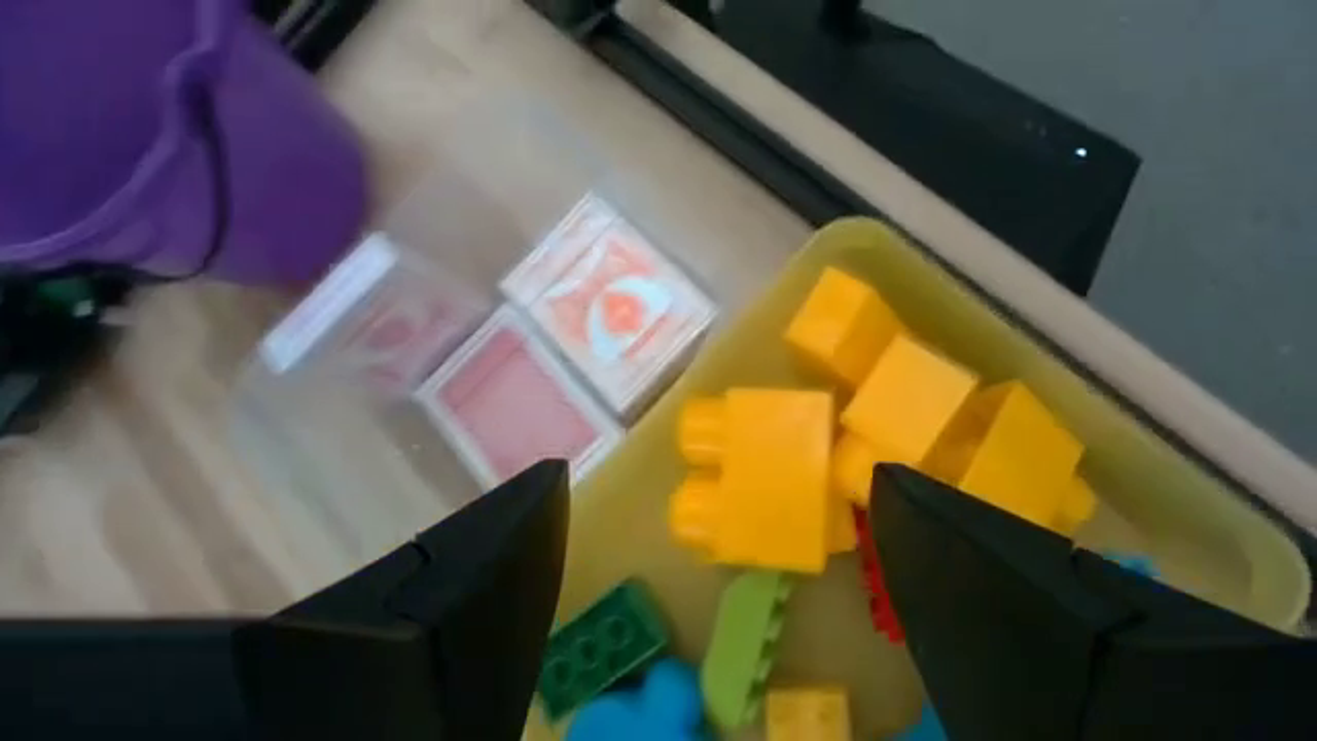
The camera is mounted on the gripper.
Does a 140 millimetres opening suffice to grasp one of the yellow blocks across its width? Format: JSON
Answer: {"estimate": true}
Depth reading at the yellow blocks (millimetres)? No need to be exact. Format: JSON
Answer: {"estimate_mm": 236}
